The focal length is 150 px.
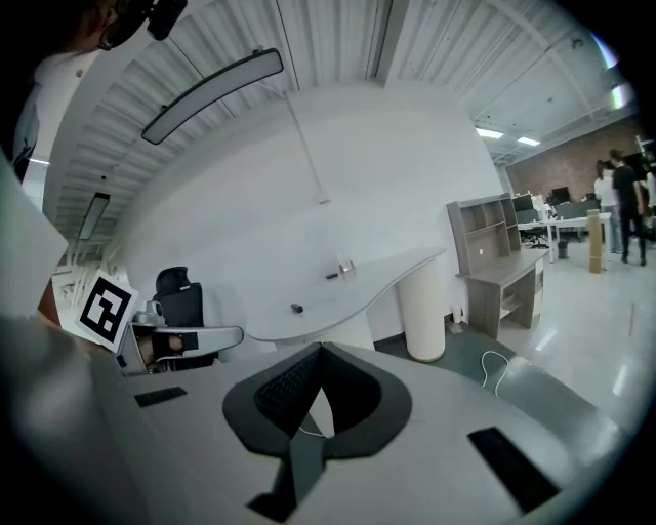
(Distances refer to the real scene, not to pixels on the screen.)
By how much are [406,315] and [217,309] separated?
155.1 centimetres

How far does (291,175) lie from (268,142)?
0.425 meters

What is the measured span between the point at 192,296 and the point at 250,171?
1126 mm

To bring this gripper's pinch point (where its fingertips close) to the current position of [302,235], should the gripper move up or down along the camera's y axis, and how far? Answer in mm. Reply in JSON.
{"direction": "up", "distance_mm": 276}

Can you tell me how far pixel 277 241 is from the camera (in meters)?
1.142

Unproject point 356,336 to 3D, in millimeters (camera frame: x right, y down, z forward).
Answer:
(102, 233, 471)

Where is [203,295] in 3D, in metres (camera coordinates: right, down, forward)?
(-1.145, 0.288, 1.224)

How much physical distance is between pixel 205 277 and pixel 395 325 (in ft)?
5.641

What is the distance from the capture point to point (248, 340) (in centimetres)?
126.9

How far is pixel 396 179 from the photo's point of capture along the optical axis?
1.056m

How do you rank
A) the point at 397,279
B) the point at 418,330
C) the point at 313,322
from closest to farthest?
the point at 313,322 < the point at 397,279 < the point at 418,330

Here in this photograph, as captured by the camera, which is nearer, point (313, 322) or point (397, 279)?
point (313, 322)

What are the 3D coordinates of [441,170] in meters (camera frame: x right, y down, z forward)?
(1.002, -0.816, 1.021)

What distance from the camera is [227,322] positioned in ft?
4.043

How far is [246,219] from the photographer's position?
1140 millimetres

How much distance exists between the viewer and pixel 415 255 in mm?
830

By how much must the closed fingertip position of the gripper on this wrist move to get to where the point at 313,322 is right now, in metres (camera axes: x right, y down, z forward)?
(-0.024, 0.097, 0.284)

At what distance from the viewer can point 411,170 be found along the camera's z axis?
40.96 inches

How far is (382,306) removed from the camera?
1163 mm

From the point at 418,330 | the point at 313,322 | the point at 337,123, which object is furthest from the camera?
the point at 337,123

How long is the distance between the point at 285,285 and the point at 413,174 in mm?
1360

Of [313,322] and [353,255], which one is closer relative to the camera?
[313,322]

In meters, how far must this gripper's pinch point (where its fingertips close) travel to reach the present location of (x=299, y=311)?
0.410

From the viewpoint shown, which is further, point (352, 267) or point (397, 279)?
point (352, 267)

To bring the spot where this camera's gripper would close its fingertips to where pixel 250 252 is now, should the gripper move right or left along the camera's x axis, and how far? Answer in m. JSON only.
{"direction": "left", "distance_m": 0.586}

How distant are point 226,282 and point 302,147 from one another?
1.303 meters

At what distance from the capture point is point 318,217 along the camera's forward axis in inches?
43.81
